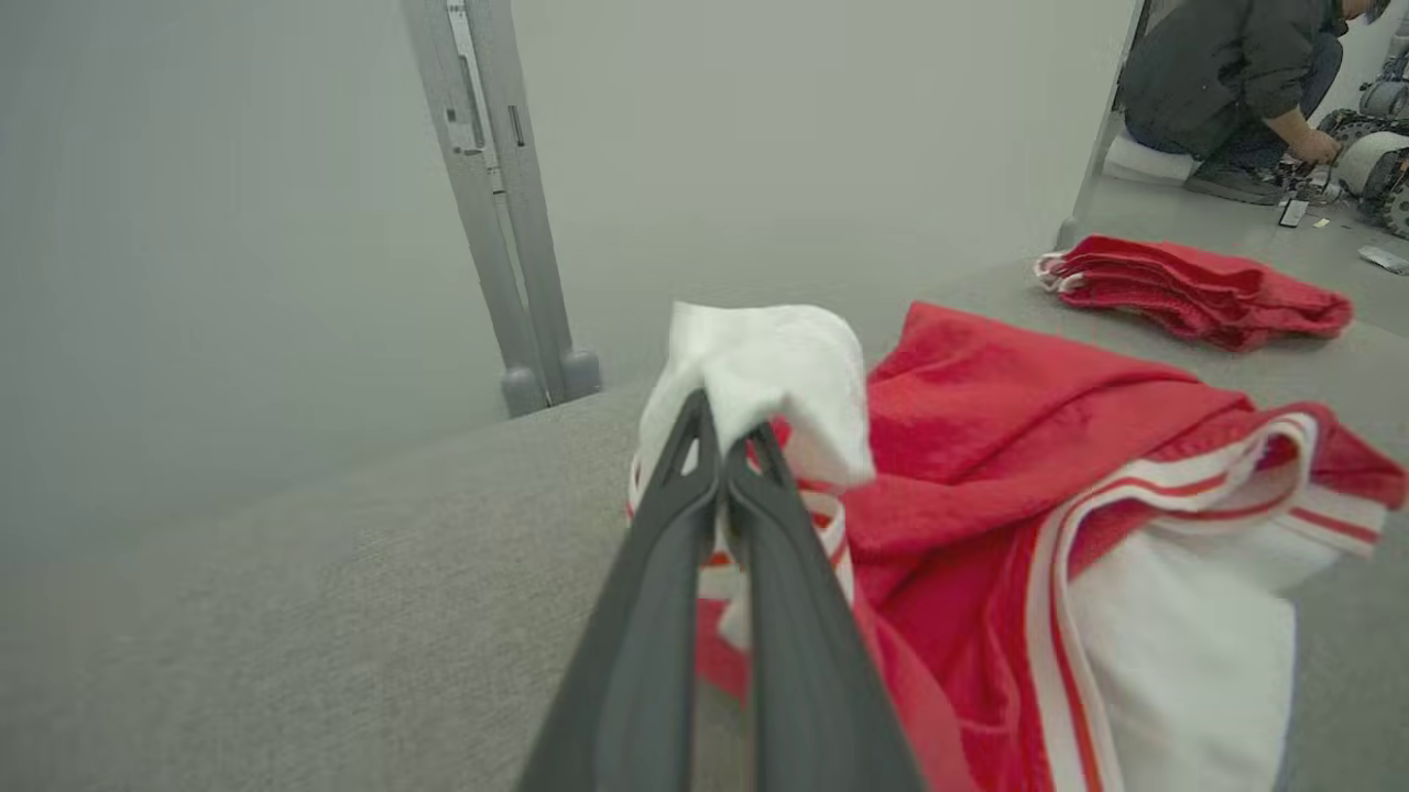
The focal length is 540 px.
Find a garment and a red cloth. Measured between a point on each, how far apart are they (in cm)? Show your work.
Garment: pixel (1215, 75), depth: about 166.1 cm
Red cloth: pixel (1220, 298), depth: about 32.2 cm
Difference in the image plane: about 164.9 cm
Depth difference = 166.1 - 32.2 = 133.9 cm
Distance = sqrt(difference in the image plane^2 + depth difference^2) = sqrt(164.9^2 + 133.9^2) = 212.4 cm
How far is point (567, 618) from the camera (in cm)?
19.5
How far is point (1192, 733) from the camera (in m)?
0.113
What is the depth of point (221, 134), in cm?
38.9
